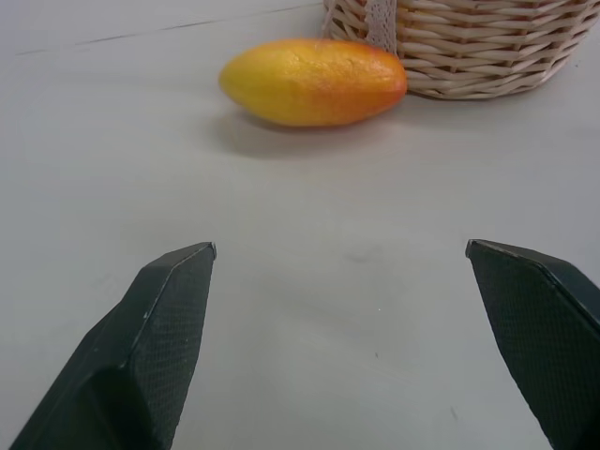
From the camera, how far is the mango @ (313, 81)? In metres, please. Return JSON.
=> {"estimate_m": 0.205}
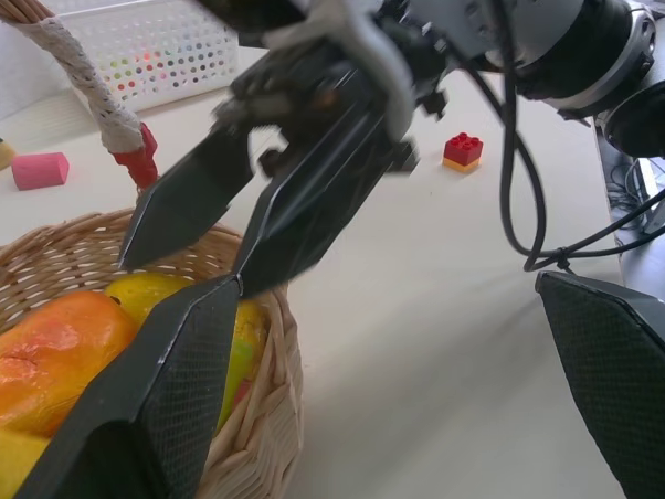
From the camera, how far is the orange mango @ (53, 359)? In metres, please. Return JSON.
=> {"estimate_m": 0.196}
